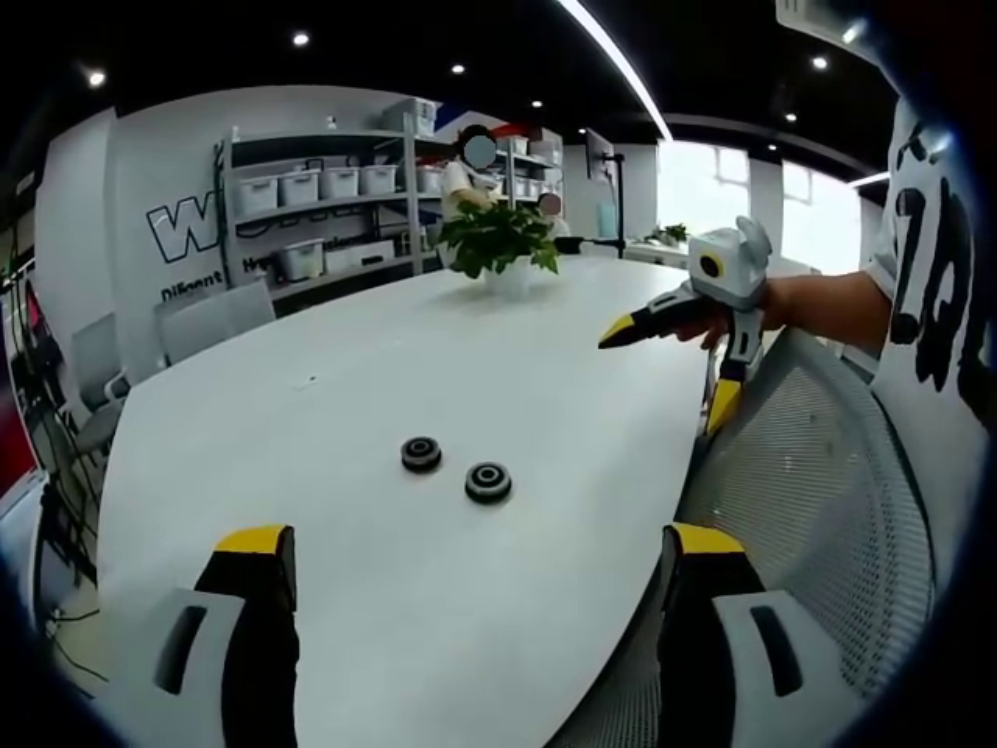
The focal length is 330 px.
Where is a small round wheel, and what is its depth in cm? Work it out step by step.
Position in the image: (421, 452)
Edges: (401, 457), (442, 452)
Apparent size = sqrt((442 - 401)^2 + (457 - 452)^2) = 41 px
True size: about 4.4 cm
Distance = focal length * true size / apparent size = 330 * 4.4 / 41 = 35.4 cm
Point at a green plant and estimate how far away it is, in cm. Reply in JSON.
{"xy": [496, 234], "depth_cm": 86.8}
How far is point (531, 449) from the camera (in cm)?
36.8
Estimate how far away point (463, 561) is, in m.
0.244
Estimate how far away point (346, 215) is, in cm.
251.3
